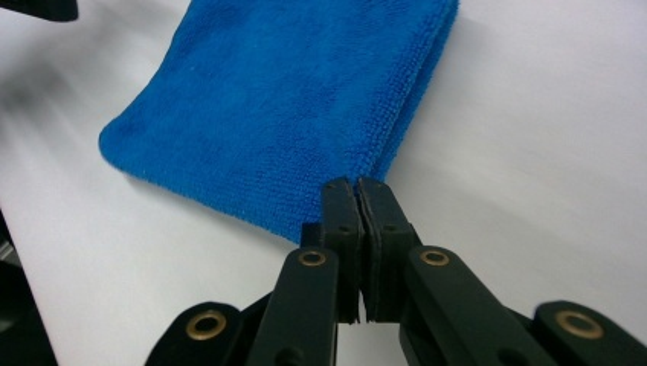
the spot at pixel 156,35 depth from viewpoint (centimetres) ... 24.3
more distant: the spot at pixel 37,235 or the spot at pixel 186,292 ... spot at pixel 37,235
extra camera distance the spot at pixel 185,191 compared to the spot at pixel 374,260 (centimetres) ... 9.0
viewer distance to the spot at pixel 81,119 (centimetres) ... 22.8
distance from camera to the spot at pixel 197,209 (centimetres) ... 16.9
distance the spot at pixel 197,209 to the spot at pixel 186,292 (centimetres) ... 4.0
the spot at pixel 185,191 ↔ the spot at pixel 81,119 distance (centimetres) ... 12.6
